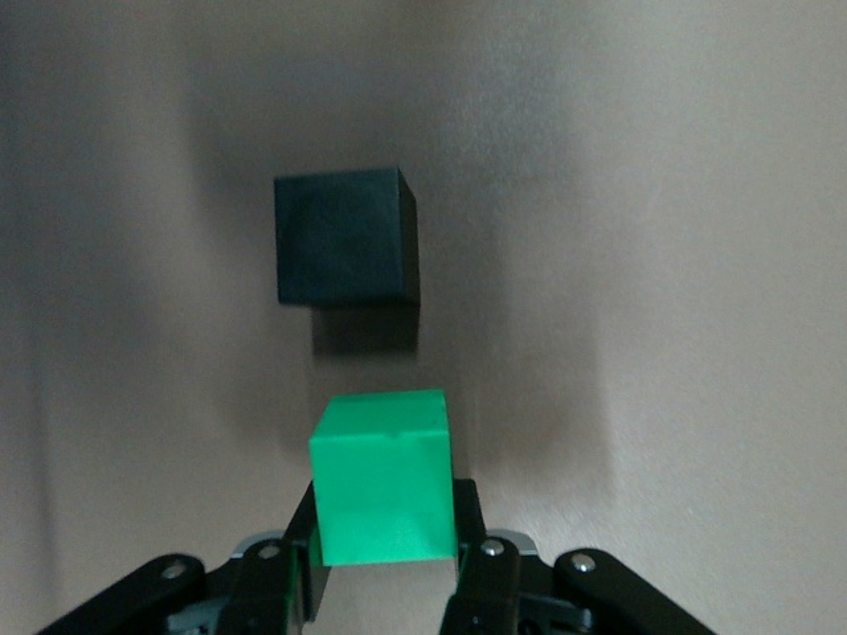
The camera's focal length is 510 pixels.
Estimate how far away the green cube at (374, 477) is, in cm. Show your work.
True size ≈ 3.3 cm
Opposite edges: (314, 482), (450, 473)
Size in the image = √((450 − 314)² + (482 − 473)²) = 136 px
Depth = focal length × true size ÷ size in the image = 510 × 3.3 ÷ 136 = 12.4 cm
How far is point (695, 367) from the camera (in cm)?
15.6
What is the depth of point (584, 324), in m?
0.16
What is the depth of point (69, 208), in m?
0.18
